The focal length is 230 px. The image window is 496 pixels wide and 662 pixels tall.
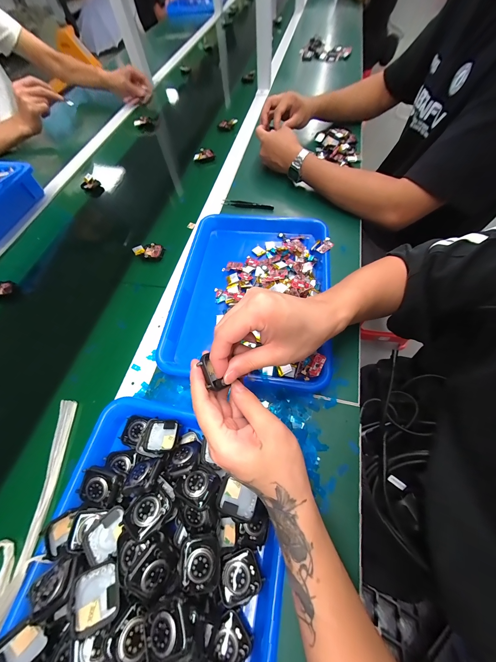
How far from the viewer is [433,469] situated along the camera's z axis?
0.311 m

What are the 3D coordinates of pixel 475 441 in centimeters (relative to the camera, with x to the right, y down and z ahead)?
(25.5, 12.4, 26.4)

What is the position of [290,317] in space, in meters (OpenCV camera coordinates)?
(0.036, -0.012, 0.201)

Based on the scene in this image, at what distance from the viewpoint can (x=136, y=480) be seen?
251 millimetres

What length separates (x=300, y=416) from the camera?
1.048 feet

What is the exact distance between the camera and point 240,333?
0.646 feet

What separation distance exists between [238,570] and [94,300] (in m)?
1.033

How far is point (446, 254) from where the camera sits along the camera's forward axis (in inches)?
10.74

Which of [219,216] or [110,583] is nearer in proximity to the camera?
[110,583]

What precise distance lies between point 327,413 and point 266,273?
24.5 cm

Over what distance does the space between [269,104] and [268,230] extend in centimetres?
33.4

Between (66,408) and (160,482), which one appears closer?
(160,482)

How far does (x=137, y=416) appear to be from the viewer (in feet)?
1.034

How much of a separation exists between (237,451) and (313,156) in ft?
1.805

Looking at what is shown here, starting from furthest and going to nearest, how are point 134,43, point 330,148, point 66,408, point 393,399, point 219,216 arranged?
1. point 134,43
2. point 330,148
3. point 219,216
4. point 393,399
5. point 66,408

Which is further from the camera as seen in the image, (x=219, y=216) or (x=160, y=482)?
(x=219, y=216)

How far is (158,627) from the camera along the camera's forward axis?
0.652ft

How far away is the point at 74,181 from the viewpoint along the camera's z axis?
800 millimetres

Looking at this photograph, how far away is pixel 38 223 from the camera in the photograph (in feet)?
1.928

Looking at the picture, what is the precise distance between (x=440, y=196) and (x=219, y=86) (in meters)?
2.175

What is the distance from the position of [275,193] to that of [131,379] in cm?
49.8

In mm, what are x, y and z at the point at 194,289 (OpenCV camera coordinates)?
(-93, -72, 407)

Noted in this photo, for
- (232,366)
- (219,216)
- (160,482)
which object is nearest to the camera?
(232,366)
